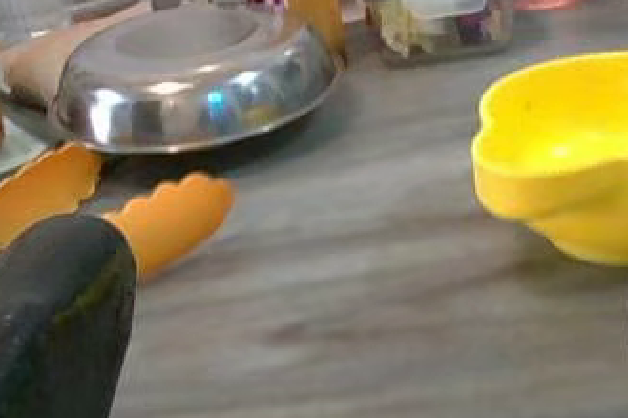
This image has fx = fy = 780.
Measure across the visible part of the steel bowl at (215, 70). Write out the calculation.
Actual size ≈ 16.7 cm
Edges: (50, 112), (324, 44)
Size in pixels = √((324 − 50)² + (112 − 44)²) = 282 px
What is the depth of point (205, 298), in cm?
31.5
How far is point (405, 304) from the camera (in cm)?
29.1
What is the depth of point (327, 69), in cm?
46.2
